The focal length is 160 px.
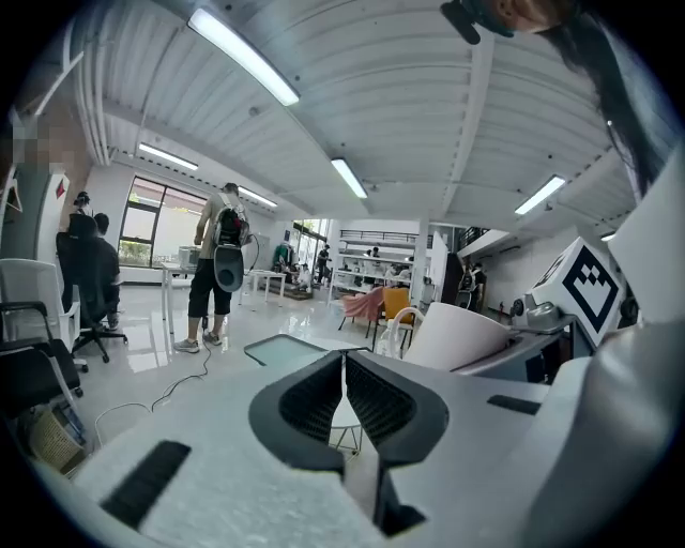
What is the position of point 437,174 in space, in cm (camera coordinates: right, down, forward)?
(163.6, -171.3, 235.2)

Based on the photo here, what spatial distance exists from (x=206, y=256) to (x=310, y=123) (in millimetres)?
2036

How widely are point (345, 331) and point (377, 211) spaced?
3.332 metres

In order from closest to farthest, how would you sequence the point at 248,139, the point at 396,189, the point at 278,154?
1. the point at 248,139
2. the point at 278,154
3. the point at 396,189

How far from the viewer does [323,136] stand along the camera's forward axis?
193.2 cm

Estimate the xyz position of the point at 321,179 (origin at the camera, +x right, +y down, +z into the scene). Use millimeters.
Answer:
(-472, -2017, 3194)

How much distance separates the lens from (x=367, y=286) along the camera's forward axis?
160.28 inches

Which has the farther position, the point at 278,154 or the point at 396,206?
the point at 396,206

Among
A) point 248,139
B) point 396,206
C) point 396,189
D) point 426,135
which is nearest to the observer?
point 426,135

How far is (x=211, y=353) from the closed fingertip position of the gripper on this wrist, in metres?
1.988

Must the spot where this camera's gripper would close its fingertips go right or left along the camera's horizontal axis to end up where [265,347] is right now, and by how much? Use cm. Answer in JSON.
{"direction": "left", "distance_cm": 31.0}

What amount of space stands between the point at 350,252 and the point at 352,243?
246 mm

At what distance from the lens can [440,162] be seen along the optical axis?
202.3 cm

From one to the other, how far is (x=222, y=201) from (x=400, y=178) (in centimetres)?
290.7

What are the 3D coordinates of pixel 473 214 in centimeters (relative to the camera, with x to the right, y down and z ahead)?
(326.3, -146.3, 330.1)

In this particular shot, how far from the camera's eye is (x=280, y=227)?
5.405 metres

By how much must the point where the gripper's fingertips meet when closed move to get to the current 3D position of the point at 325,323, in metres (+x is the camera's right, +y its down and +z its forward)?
(-0.336, 0.899, 2.820)

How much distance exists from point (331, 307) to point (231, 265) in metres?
2.994

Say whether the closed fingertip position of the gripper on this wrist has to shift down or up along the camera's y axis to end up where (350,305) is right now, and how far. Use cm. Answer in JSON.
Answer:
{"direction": "down", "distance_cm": 50.0}

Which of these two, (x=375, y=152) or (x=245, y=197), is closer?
(x=375, y=152)

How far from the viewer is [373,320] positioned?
2.541 meters

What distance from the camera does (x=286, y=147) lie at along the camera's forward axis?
7.276 feet

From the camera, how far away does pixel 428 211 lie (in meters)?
3.723

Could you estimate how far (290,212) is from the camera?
16.070ft

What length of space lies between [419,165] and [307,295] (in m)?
4.210

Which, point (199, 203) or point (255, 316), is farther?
point (199, 203)

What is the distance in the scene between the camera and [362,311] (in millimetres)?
2603
